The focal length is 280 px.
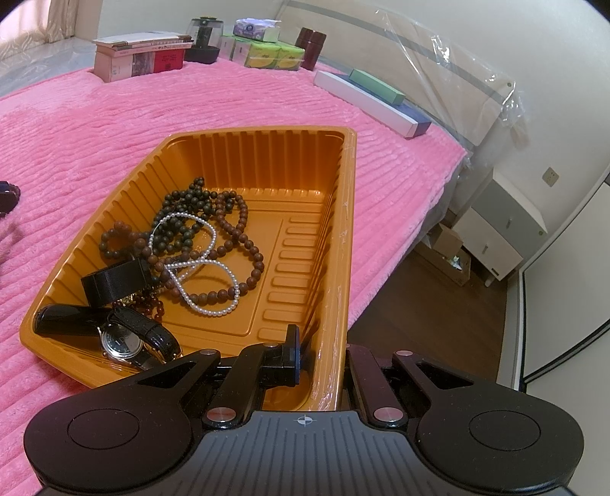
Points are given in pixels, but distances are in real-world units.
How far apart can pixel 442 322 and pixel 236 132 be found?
111.6 cm

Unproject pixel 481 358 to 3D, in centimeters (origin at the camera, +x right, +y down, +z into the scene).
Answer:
(76.8, 41.2, 102.4)

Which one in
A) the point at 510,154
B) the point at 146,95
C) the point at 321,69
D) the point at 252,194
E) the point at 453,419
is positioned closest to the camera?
the point at 453,419

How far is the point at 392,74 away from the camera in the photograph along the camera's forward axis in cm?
128.0

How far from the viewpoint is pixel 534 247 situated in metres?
1.087

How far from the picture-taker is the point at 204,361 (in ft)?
0.265

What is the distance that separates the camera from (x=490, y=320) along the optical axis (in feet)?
3.940

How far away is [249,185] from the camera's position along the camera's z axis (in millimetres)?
295

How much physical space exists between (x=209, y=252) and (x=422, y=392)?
0.199m

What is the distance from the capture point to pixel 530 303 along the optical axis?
3.680ft

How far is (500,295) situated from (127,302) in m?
1.730

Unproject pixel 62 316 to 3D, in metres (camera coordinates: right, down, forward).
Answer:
(-0.159, 0.034, 0.134)

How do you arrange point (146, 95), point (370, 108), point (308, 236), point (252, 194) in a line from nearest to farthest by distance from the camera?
1. point (308, 236)
2. point (252, 194)
3. point (146, 95)
4. point (370, 108)

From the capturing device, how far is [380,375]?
0.076m

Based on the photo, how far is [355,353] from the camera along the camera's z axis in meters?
0.093

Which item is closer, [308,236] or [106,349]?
[106,349]

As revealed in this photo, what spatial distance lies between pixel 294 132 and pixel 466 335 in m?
1.178

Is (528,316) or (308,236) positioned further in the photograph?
(528,316)

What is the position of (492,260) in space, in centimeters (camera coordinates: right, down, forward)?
(98.1, -2.1, 126.9)

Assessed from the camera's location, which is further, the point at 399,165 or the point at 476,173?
the point at 476,173

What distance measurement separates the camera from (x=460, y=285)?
1.276 meters

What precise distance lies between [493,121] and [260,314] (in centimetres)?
157.6

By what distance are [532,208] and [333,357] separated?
1631mm
